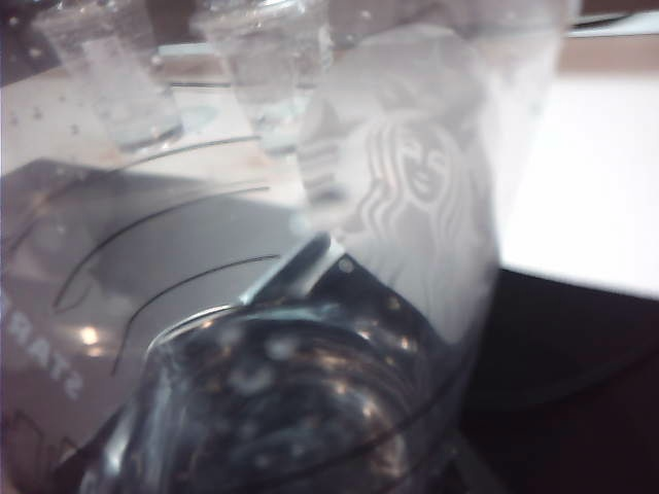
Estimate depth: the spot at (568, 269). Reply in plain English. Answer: Maybe 20.2cm.
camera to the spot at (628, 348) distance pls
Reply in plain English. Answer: Approximately 15.9cm.
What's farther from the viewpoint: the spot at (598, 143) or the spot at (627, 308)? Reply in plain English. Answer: The spot at (598, 143), I'd say.
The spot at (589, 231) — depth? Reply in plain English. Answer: Estimated at 22.0cm.
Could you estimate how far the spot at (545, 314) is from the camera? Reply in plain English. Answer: Depth: 17.9cm.
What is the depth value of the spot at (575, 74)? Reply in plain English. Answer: 38.6cm, roughly.
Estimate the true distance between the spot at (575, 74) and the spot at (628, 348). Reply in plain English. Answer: approx 30.3cm
